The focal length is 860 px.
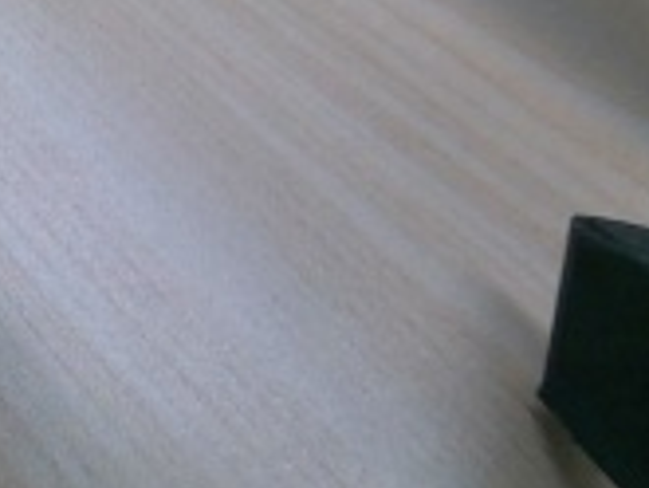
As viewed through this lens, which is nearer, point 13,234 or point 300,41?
point 13,234

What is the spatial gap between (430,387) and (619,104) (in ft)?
0.174

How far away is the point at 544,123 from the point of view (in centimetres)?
12.9

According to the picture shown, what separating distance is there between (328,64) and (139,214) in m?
0.037

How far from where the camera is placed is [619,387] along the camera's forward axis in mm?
87

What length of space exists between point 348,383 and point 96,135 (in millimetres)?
47

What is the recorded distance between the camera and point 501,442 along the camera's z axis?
10.7cm

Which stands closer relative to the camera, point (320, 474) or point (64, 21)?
point (320, 474)

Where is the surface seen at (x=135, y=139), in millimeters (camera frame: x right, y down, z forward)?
(-26, -14, 115)

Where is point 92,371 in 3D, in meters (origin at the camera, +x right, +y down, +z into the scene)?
(-0.028, 0.015, 0.100)

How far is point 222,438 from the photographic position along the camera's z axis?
0.328ft

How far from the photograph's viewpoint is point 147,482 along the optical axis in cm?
9.6

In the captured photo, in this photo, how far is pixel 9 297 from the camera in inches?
4.00

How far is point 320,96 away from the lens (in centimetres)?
12.4

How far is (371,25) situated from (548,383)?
0.188ft

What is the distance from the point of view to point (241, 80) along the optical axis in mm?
123

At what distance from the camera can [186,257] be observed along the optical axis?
10.9 cm

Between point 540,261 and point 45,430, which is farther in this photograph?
point 540,261

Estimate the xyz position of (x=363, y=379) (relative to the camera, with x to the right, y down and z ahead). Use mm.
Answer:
(4, 16, 107)

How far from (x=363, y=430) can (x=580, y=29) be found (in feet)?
0.236

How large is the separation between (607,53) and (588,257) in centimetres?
5.8
